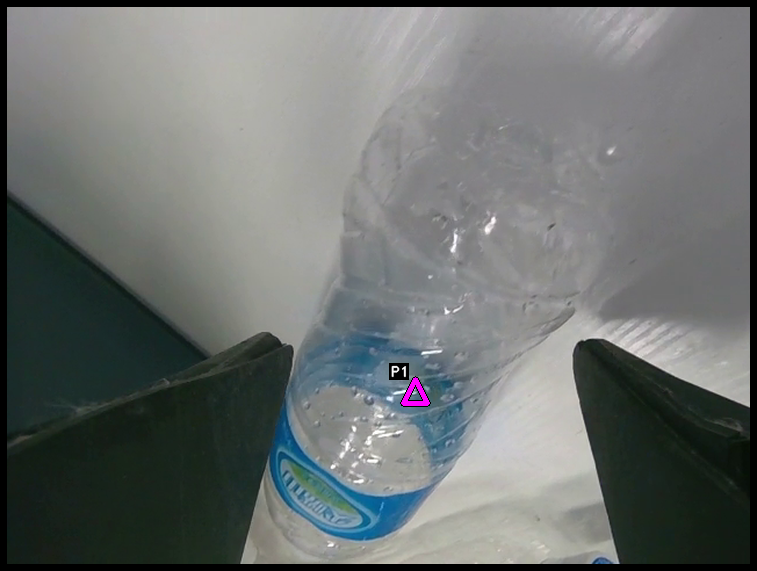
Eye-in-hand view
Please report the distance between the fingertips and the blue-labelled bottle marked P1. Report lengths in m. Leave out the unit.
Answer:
0.017
